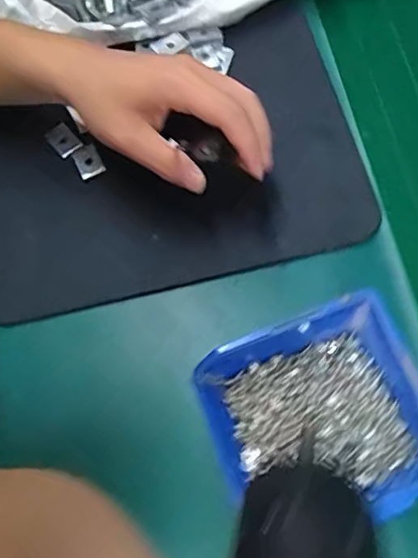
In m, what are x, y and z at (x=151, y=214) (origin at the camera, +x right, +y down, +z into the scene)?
(-0.043, -0.049, 0.421)

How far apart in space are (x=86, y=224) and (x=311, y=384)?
0.671ft

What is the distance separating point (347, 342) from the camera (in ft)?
1.206

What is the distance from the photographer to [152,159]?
35.8 cm

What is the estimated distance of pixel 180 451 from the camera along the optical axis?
0.360 m

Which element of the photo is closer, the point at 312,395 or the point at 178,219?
the point at 312,395

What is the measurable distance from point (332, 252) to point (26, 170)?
24.3cm

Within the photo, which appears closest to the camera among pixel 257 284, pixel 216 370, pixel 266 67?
pixel 216 370

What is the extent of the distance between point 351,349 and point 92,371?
0.177 meters

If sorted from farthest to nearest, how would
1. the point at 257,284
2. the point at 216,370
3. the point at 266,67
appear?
the point at 266,67
the point at 257,284
the point at 216,370

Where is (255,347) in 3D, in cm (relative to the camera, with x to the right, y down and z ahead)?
(3.0, 4.4, 36.0)

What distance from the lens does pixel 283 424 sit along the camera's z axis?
348 millimetres

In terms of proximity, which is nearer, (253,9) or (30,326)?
(30,326)

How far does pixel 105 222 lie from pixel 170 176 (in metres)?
0.087

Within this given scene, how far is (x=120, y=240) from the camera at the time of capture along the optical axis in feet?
1.388

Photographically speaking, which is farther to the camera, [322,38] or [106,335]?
[322,38]

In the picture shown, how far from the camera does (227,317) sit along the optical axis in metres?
0.400

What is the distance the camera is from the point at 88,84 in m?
0.349

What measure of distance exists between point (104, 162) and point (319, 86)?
7.41 inches

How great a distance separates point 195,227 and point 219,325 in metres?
0.074

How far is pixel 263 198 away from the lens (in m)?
0.412

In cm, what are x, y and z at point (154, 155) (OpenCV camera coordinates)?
(-3.5, -7.9, 35.7)

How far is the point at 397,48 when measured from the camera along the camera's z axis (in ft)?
1.590
